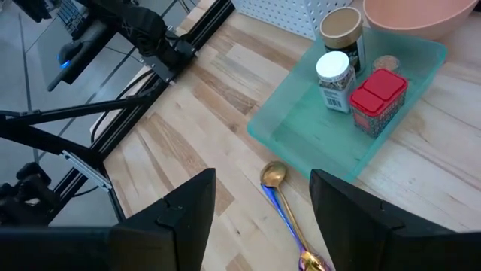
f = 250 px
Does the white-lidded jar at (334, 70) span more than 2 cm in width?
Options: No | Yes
Yes
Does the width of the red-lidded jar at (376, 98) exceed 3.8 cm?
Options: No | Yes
Yes
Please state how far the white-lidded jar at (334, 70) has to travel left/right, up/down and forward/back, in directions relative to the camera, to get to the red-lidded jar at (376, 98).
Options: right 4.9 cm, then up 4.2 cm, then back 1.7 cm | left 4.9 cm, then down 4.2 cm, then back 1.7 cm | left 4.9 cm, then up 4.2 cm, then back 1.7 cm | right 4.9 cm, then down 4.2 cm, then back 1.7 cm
right 4.9 cm, then down 4.2 cm, then back 1.7 cm
